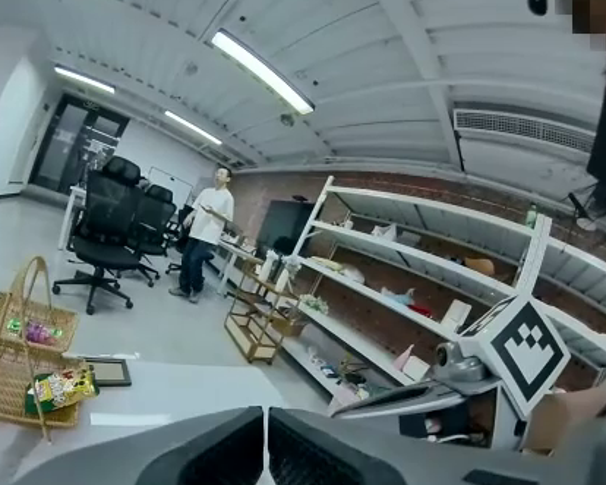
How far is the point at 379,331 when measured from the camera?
84.25 inches

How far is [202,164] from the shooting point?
5259mm

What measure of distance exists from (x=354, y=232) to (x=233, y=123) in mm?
3487

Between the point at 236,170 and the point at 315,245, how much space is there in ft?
11.616

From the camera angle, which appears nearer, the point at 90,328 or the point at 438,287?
the point at 90,328

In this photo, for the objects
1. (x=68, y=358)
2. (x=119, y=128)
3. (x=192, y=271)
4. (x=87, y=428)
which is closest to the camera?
(x=87, y=428)

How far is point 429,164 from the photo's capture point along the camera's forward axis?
243.6cm

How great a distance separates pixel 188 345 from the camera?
1.442m

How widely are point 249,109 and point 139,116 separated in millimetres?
2815

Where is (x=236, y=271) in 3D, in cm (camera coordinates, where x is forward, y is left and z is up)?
(407.9, 126.4, -53.3)

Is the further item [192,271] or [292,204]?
[292,204]

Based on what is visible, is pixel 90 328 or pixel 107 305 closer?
pixel 90 328

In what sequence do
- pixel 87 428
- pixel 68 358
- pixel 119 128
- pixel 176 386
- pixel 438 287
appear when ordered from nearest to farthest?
1. pixel 87 428
2. pixel 68 358
3. pixel 176 386
4. pixel 438 287
5. pixel 119 128

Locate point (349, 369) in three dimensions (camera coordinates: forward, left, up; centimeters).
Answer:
(192.7, -48.9, -121.1)

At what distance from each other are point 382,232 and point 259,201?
9.759ft

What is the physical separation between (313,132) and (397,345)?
3.107 metres

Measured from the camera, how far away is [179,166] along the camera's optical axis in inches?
193.52

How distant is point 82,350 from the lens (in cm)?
76.7

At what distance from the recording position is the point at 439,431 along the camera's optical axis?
4.50 inches

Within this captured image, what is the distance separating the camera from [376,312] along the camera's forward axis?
2.241m

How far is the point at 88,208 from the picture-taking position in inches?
52.44

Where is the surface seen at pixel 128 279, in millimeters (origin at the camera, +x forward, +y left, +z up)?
(1981, 1926, -316)

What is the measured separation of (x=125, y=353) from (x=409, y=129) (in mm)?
3401
